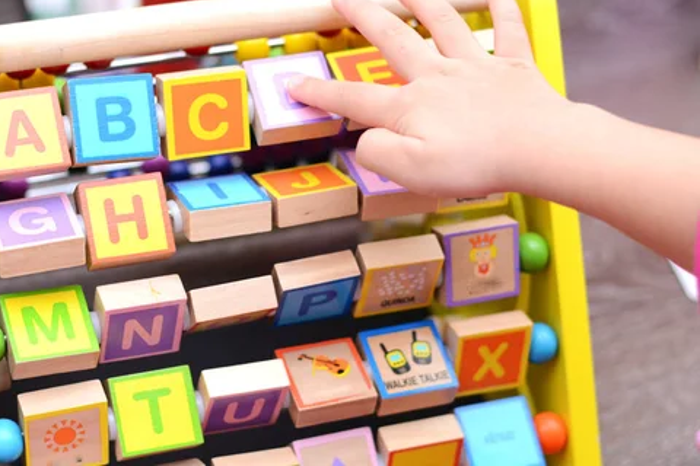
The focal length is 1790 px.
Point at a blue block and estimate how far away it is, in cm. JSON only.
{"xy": [113, 118], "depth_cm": 59.1}
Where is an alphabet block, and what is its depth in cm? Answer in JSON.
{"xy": [309, 194], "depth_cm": 60.6}
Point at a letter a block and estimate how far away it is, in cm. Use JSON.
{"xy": [19, 134], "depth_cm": 58.1}
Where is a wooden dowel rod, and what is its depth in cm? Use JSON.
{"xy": [177, 24], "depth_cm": 60.1}
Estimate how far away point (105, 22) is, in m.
0.596
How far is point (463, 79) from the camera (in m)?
0.578
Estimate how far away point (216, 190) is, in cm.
60.9
